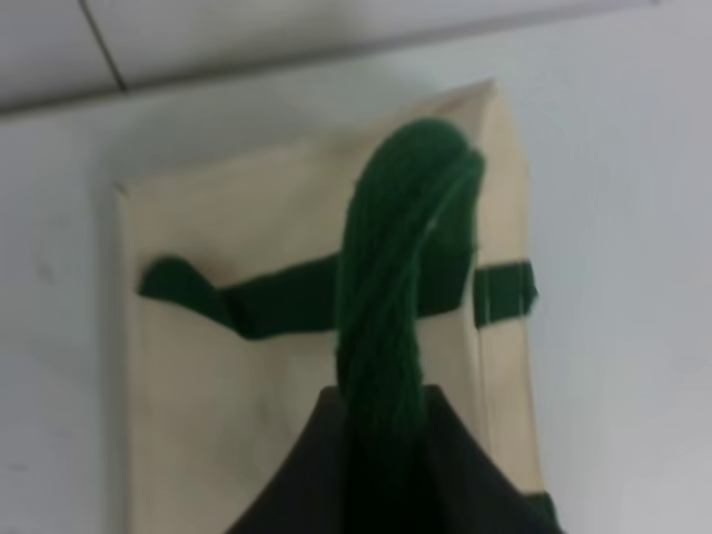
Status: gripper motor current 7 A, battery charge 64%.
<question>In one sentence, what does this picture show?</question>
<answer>It shows a dark green, round-tipped object over a beige bag-like item with a green band, on a pale surface.</answer>
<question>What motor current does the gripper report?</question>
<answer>The gripper reports a motor current of 7 A.</answer>
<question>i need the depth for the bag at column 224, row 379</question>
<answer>~41.4 centimeters</answer>
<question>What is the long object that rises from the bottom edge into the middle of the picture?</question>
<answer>It is a dark green, rounded object that looks like a gripper finger, though the blur makes it hard to be certain.</answer>
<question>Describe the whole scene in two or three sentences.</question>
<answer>A beige, paper-like bag or packet with a dark green band across it lies on a pale, whitish surface. A long dark green object with a rounded tip extends up over it from the bottom of the picture, with dark shapes on either side of its base. The view is rather blurry, and a pale edge with a dark seam runs along the top.</answer>
